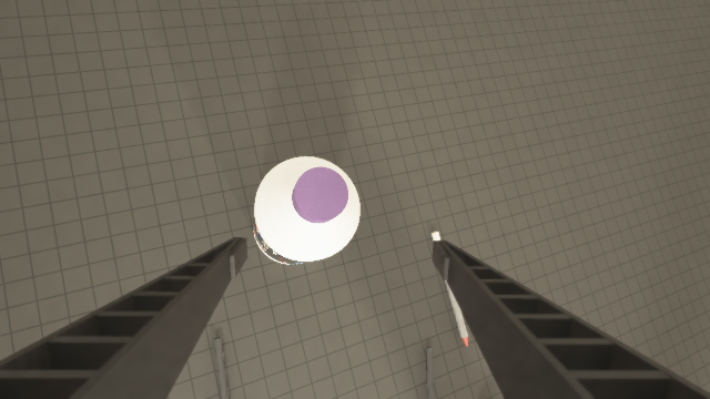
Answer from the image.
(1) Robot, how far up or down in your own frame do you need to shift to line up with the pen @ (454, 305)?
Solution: Down 0.138 m
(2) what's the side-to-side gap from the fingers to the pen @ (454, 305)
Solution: Right 0.109 m
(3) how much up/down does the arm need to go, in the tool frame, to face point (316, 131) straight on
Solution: Up 0.028 m
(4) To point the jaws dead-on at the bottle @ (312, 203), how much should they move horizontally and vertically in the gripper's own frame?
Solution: Left 0.016 m / up 0.002 m
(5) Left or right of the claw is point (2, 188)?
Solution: Left
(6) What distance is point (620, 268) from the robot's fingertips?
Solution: About 0.439 m
